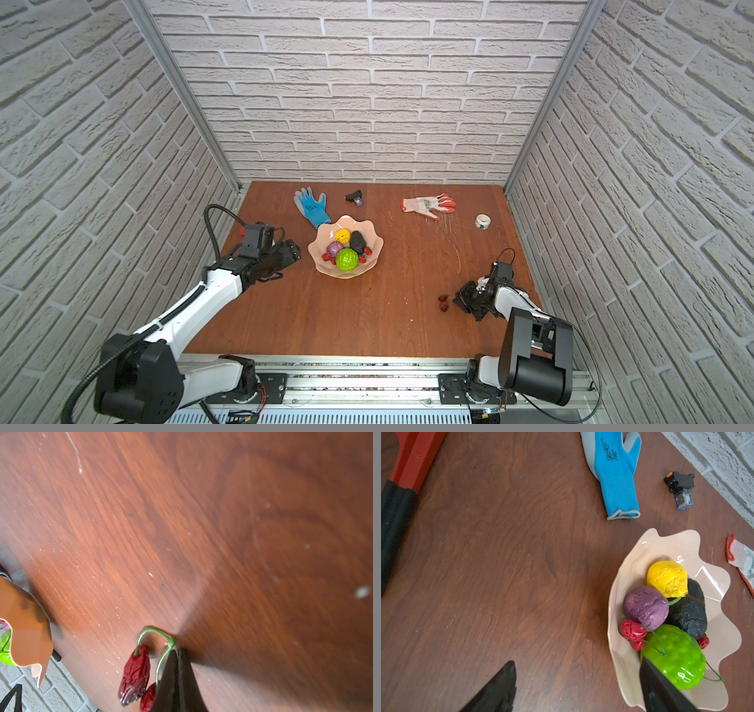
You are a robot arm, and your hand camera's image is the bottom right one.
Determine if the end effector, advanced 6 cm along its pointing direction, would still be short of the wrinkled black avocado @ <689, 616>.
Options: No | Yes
Yes
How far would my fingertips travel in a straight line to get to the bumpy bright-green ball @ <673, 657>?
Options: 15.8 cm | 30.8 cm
15.8 cm
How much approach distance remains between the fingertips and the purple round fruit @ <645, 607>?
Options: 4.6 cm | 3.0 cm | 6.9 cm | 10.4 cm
10.4 cm
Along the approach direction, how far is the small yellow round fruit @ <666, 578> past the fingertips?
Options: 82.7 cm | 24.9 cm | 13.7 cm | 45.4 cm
13.7 cm
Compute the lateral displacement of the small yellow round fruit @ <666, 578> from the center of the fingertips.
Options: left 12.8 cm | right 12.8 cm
right 12.8 cm
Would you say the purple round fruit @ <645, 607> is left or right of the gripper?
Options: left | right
right
